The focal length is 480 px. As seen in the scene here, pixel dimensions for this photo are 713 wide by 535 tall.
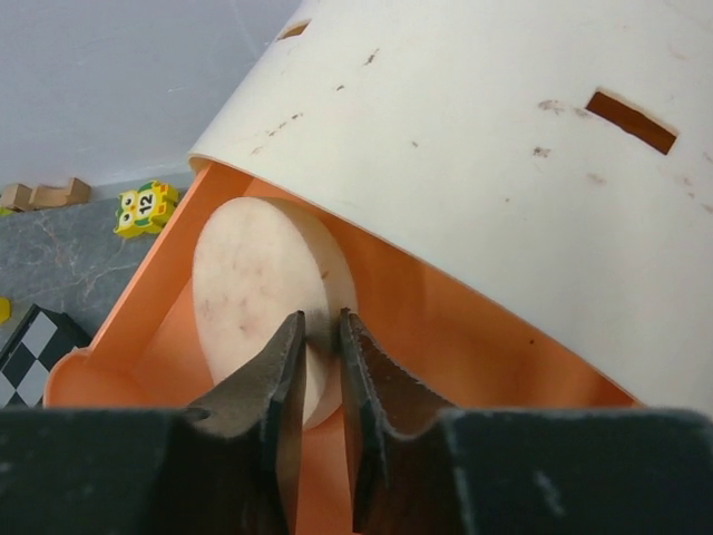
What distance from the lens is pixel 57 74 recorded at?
399 mm

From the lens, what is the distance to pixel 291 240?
0.522 feet

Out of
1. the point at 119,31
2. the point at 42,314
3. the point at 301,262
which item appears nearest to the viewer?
the point at 301,262

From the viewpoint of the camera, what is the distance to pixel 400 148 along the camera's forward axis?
0.410 ft

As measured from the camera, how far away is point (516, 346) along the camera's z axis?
0.555ft

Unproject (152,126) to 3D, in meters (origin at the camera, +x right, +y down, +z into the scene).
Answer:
(-0.202, -0.139, 0.463)

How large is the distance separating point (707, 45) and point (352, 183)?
94 mm

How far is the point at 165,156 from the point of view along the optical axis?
1.671 ft

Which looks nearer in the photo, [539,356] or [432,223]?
[432,223]

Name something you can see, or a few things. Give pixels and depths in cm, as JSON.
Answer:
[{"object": "white lid", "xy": [548, 190], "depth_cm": 11.6}, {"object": "round peach disc", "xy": [248, 280], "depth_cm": 17.3}, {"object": "orange case", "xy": [125, 357], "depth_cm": 22.2}]

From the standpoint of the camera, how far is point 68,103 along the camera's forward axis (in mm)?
435

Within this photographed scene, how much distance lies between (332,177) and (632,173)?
7.2 cm

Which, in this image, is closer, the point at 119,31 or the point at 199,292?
the point at 199,292

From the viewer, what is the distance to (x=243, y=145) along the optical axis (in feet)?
0.484

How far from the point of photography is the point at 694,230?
12.0 centimetres

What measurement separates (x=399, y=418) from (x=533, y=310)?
0.053 metres

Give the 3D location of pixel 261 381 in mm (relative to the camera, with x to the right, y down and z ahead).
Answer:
(-18, 22, 90)

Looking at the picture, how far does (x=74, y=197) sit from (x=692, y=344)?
63.6cm
